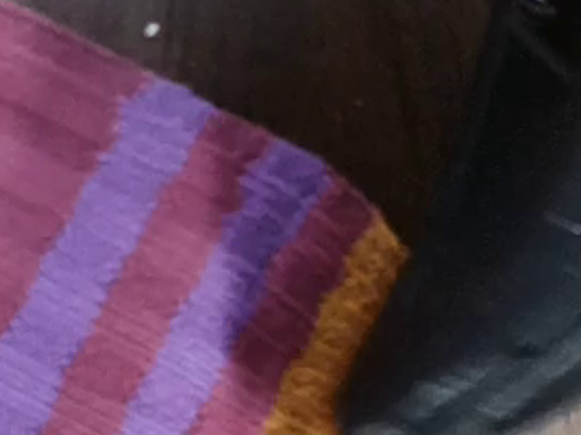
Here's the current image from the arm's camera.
Operator: Please tell me the depth of the spot at (88, 296) as seen from the camera.
Robot: about 9.4 cm
Operator: When you look at this photo, can you tell me which of the two, the spot at (268, 272) or the spot at (525, 214), is positioned farther away from the camera that took it?
Robot: the spot at (268, 272)
Operator: Depth-wise, the spot at (477, 14) or the spot at (521, 61): which comes first?
Robot: the spot at (521, 61)
Operator: How much farther from the camera is the spot at (297, 53) than the spot at (414, 303)?
Robot: about 3.5 cm
Operator: What's the as-the-crow-flies distance from the spot at (268, 272) to the spot at (88, 296)?
Robot: about 2.5 cm
